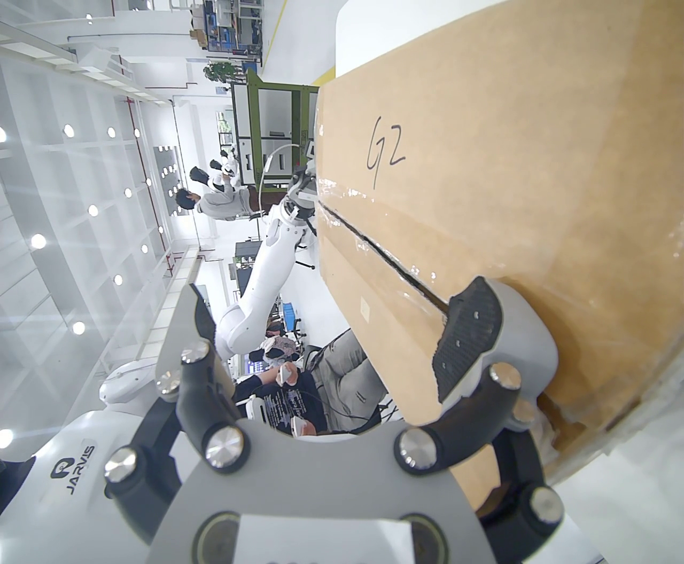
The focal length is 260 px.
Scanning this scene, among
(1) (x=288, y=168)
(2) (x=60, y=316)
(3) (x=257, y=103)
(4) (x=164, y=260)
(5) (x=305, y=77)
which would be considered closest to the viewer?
(3) (x=257, y=103)

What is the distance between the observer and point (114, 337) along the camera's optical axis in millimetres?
5616

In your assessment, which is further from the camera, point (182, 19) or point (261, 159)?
point (182, 19)

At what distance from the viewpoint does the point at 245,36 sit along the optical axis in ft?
16.924

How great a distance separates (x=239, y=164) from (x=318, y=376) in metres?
1.626

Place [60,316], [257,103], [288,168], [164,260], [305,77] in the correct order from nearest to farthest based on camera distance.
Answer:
[257,103]
[288,168]
[305,77]
[60,316]
[164,260]

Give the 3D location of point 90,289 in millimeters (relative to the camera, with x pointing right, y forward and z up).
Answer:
(-5455, 5479, -422)

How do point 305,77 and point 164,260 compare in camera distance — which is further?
point 164,260

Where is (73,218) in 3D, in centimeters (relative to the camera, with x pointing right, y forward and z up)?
(-573.5, 530.3, 117.0)

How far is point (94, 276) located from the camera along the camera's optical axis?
18.421 feet

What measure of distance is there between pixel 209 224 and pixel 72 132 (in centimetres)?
370.4

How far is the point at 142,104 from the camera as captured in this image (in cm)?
645.6

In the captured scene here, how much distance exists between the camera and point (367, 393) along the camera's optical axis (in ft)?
3.214

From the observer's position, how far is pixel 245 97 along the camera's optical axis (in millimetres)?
1674

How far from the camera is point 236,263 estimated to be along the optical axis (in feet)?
21.138

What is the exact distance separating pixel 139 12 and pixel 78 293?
6313 mm

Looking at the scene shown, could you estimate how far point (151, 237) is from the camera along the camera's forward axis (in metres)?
7.383

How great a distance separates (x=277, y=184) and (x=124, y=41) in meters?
6.986

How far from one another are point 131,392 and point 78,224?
24.015 ft

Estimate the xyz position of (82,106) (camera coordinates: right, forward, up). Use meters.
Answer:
(-6.181, 5.721, 4.061)

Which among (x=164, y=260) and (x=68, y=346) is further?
(x=164, y=260)

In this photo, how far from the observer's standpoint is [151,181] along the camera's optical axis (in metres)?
6.913

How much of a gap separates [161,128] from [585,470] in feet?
29.452
